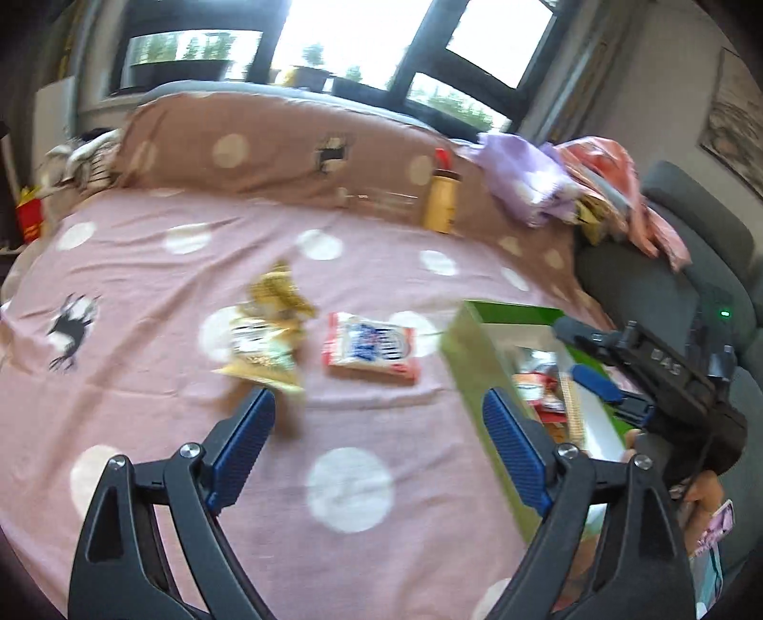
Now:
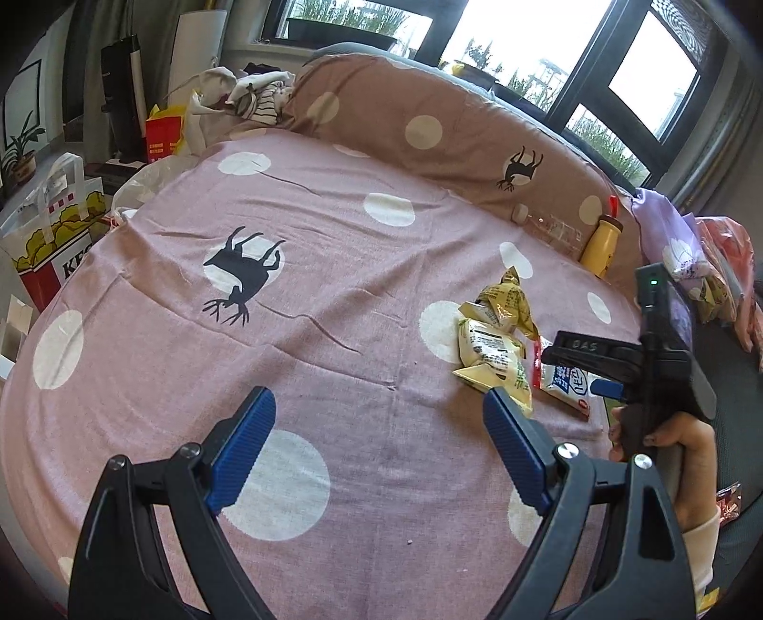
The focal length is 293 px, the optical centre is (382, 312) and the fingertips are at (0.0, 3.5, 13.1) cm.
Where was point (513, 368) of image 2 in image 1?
[268, 353]
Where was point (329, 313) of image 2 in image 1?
[123, 347]
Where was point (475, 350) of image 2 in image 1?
[232, 346]
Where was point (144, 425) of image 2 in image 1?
[30, 460]
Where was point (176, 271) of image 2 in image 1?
[32, 344]
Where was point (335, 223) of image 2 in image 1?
[138, 267]
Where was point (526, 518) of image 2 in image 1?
[332, 501]
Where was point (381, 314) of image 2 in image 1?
[166, 336]
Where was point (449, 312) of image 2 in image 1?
[229, 316]
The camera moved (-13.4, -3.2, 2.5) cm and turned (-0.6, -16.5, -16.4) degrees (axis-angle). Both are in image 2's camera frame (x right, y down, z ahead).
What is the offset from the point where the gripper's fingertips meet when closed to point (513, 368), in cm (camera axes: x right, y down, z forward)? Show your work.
Same point in image 1: (268, 353)
Lens distortion: too large to triangulate
Estimated depth: about 21.1 cm
Right of the camera: about 10.3 cm
Down from the camera: about 4.5 cm
From the fingertips = (right, down, depth) - fingertips = (10.3, 4.5, 21.1) - (0.0, 3.5, 13.1) = (10.3, 1.0, 8.0) cm
Is that point where the fingertips would close? no
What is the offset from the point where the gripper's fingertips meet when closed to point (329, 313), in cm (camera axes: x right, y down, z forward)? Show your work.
Same point in image 1: (123, 347)
Lens distortion: too large to triangulate
Estimated depth: about 22.8 cm
Right of the camera = (x - centre x) * depth / focal length = (329 - 382) * 22.8 / 293 = -4.1 cm
Down from the camera = (y - centre y) * depth / focal length = (313 - 312) * 22.8 / 293 = 0.1 cm
From the fingertips = (right, down, depth) - fingertips = (-4.1, 0.1, 22.8) - (0.0, 3.5, 13.1) = (-4.1, -3.4, 9.7) cm
Is that point where the fingertips would close? no
